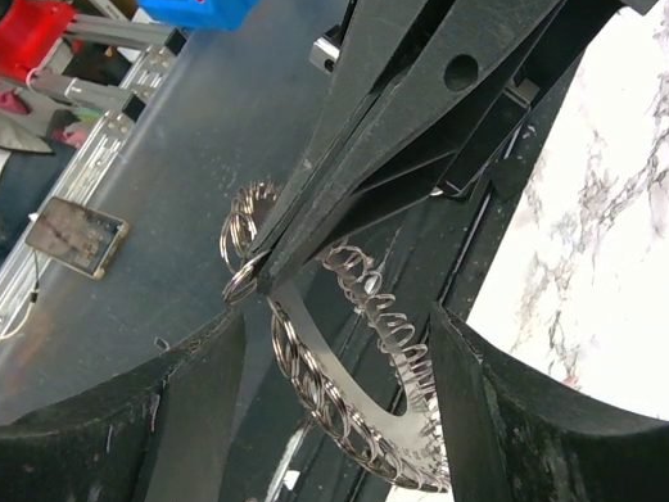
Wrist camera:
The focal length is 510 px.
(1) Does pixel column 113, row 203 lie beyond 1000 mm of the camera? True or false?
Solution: False.
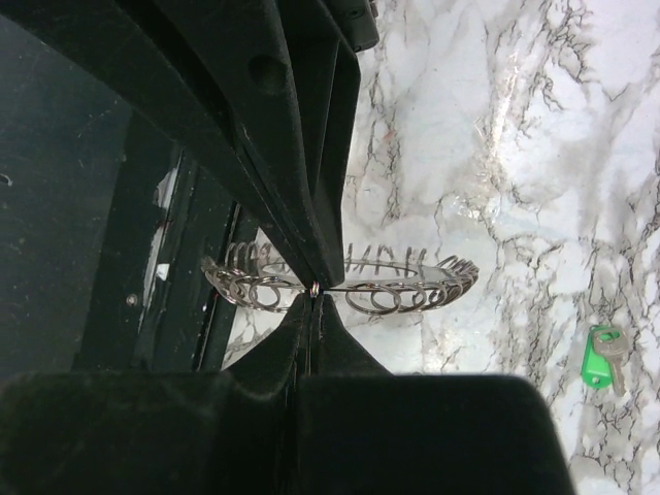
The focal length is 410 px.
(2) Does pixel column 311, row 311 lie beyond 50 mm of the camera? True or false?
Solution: True.
